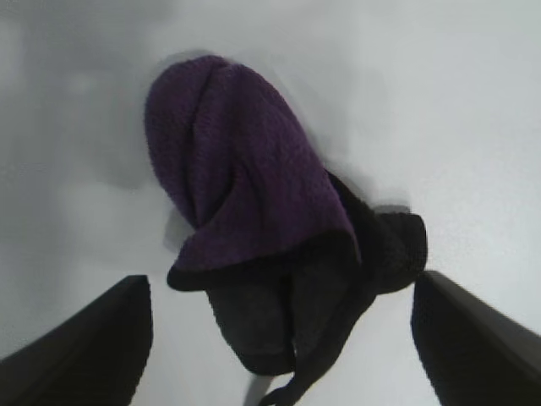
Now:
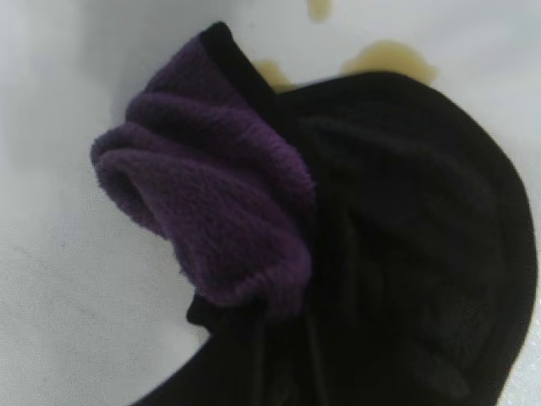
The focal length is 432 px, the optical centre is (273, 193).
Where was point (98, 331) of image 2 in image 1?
out of view
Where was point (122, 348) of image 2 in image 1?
out of view
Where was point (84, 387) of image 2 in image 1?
out of view
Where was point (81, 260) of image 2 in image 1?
out of view
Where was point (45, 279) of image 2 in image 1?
out of view
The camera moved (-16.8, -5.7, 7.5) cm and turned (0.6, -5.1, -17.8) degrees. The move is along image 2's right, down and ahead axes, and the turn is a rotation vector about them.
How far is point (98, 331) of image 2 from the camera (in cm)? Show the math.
Match in image 1: out of view, so can't triangulate
Estimated depth ~ 15.1 cm
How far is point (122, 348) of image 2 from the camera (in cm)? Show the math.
Match in image 1: out of view, so can't triangulate
Estimated depth ~ 15.0 cm
